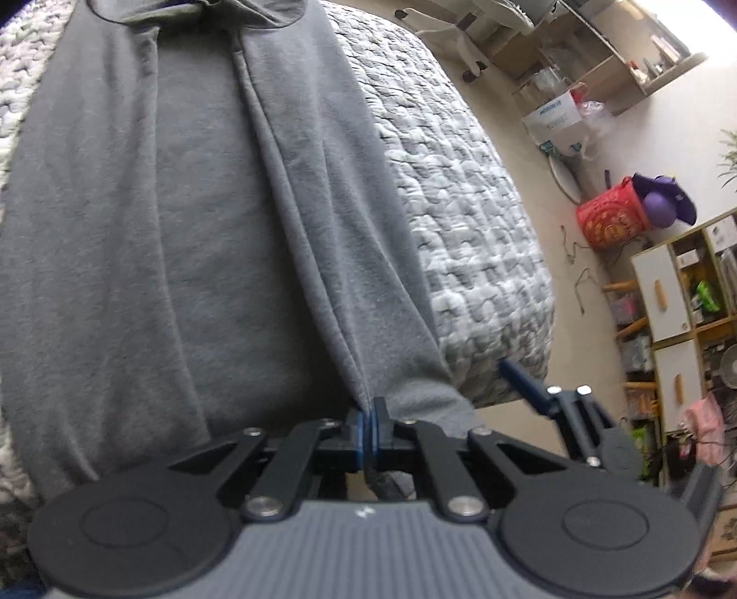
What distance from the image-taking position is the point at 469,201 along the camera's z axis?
0.279m

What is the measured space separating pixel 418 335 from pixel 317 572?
14.2 cm

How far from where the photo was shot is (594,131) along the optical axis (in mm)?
1221

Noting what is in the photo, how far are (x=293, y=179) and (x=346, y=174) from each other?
1.42 inches

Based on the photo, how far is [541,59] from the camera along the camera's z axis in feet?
4.837

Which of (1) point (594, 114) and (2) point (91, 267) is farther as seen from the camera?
(1) point (594, 114)

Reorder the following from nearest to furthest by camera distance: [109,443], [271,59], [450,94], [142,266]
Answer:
[109,443]
[142,266]
[271,59]
[450,94]

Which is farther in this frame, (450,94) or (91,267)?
(450,94)

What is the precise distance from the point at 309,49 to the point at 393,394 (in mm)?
295

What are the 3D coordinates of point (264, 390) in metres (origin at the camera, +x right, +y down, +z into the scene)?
(-0.049, 0.032, 0.165)

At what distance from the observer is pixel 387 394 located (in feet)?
0.537

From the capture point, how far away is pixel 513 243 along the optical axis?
29.4cm

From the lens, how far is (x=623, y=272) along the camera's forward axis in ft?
4.356

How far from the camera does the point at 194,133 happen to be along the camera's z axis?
17.7 cm

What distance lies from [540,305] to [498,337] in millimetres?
77

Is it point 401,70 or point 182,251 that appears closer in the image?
point 182,251

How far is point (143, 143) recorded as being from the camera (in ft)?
0.521

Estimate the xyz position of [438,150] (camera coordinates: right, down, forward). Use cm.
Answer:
(6.8, -15.9, 28.1)

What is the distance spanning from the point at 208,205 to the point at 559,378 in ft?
3.716

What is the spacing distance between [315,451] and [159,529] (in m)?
0.049

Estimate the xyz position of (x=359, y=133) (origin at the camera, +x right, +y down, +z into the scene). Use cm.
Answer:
(-0.3, -13.5, 21.6)

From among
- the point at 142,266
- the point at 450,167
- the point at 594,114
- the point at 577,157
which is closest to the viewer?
the point at 142,266

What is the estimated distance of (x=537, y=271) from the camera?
304 mm
